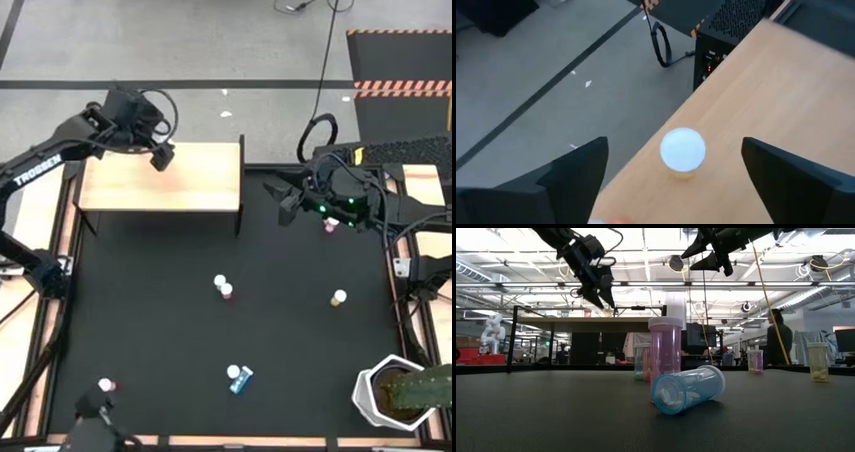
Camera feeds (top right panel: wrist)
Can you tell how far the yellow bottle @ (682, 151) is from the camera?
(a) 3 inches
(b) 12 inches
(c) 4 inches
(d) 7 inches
c
